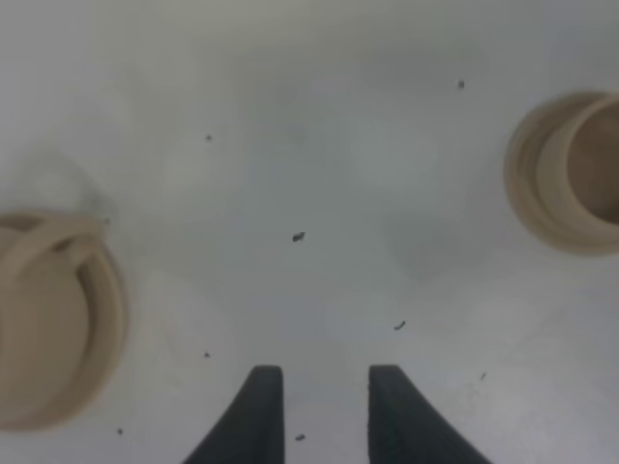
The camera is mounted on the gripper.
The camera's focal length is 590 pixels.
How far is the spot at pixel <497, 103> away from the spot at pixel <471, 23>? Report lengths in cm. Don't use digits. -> four centimetres
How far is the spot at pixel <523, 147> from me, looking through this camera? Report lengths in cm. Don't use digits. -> twenty-six centimetres
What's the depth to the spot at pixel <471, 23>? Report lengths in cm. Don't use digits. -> twenty-seven centimetres
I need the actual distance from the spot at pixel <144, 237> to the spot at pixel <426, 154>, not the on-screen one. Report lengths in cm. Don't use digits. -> fourteen centimetres
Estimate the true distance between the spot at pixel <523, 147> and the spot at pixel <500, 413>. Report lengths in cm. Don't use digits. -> twelve centimetres
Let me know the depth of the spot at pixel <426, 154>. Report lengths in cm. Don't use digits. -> twenty-eight centimetres
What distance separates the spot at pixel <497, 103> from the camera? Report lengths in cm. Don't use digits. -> twenty-seven centimetres
